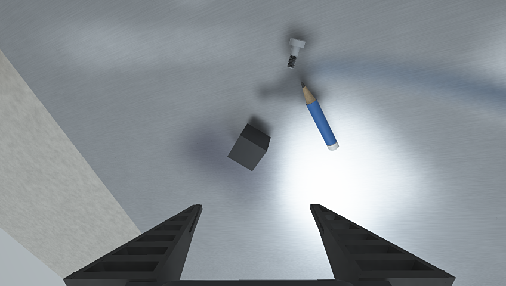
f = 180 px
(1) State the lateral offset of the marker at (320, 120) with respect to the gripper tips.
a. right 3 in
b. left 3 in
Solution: a.
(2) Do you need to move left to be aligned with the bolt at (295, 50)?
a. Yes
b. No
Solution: b.
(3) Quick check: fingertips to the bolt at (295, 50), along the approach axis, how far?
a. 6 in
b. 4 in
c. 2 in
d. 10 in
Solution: b.
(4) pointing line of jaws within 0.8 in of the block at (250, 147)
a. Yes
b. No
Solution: a.
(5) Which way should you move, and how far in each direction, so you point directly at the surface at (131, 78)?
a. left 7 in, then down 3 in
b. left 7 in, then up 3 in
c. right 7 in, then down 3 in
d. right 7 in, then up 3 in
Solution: b.
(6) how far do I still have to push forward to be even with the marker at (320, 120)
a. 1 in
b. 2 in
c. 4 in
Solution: c.
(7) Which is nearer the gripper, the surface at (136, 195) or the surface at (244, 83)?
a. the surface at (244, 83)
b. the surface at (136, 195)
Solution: a.
